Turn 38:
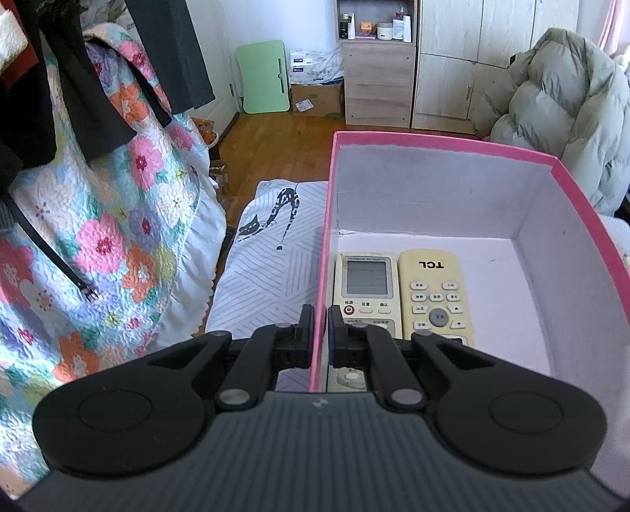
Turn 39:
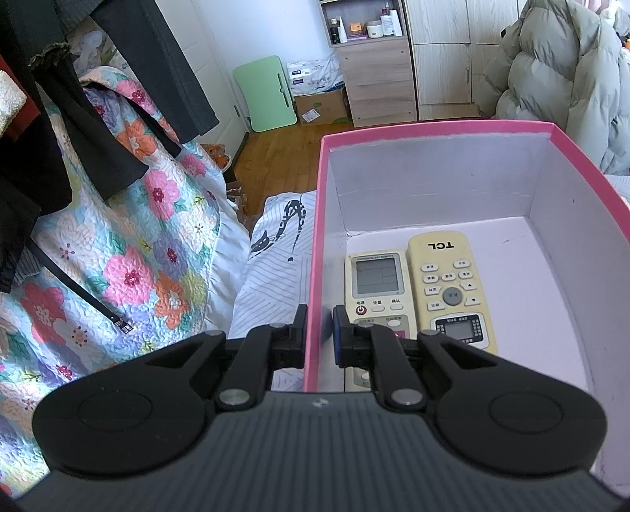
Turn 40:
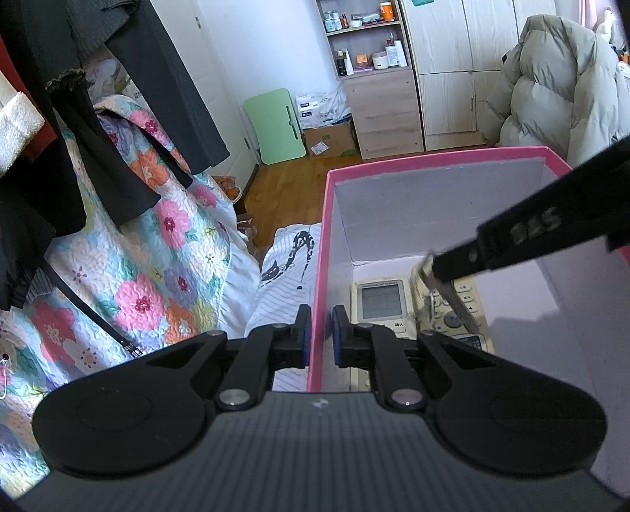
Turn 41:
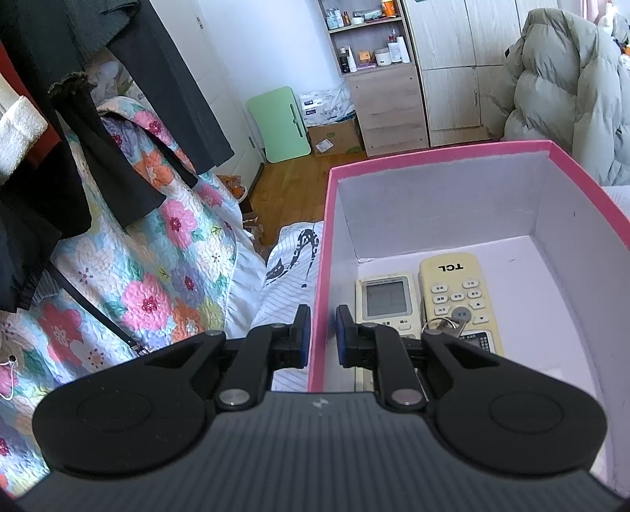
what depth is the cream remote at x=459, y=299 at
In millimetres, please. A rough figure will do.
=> 220 mm
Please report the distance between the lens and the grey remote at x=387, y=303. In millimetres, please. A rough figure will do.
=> 241 mm
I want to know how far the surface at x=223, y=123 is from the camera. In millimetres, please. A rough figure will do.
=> 1894 mm
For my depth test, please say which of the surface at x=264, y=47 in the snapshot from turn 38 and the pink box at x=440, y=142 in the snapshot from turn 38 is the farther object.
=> the surface at x=264, y=47 in the snapshot from turn 38
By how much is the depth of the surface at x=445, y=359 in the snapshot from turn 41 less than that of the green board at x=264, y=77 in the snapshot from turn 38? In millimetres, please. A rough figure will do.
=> 1935 mm
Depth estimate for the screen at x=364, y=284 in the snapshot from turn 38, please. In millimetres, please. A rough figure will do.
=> 231 mm
